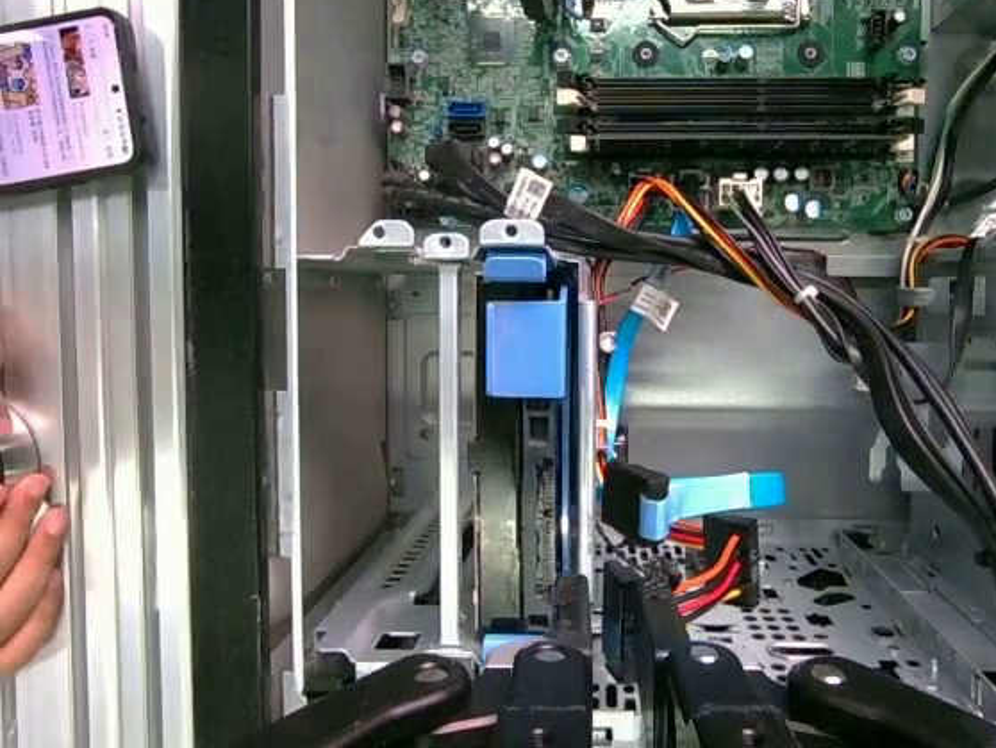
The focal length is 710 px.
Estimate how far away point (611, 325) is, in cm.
29.8
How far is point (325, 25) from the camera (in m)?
0.256
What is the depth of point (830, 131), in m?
0.315
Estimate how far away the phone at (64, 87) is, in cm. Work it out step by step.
Real size ≈ 7.9 cm
Endpoints: (57, 16), (75, 180)
Apparent size = √((75 - 57)² + (180 - 16)²) = 165 px
Distance = focal length × real size / apparent size = 710 × 7.9 / 165 = 34.0 cm
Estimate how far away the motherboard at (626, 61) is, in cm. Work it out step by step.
Real size ≈ 24.3 cm
Endpoints: (390, 61), (921, 61)
Apparent size = 921 - 390 = 531 px
Distance = focal length × real size / apparent size = 710 × 24.3 / 531 = 32.5 cm
